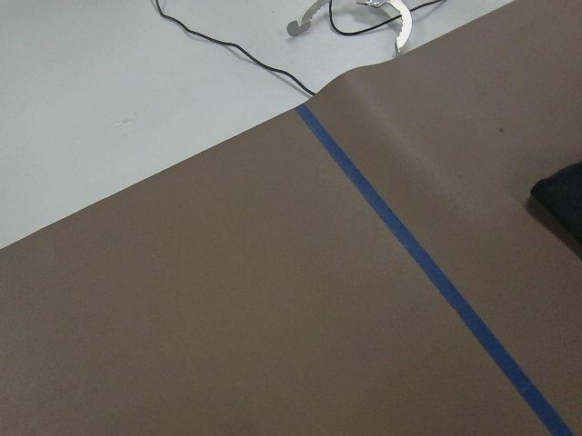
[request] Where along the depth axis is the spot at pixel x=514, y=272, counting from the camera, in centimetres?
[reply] Roughly 27.8 centimetres from the viewpoint.
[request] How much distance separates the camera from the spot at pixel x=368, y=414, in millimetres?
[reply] 248 millimetres.
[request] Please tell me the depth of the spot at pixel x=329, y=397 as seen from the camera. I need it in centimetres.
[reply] Roughly 25.5 centimetres from the viewpoint.
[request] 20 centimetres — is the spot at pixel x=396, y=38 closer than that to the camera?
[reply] no
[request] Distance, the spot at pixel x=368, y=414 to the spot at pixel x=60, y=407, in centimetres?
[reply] Looks like 19.5 centimetres.
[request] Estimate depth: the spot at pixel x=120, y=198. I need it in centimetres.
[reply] It's roughly 34.5 centimetres from the lens.
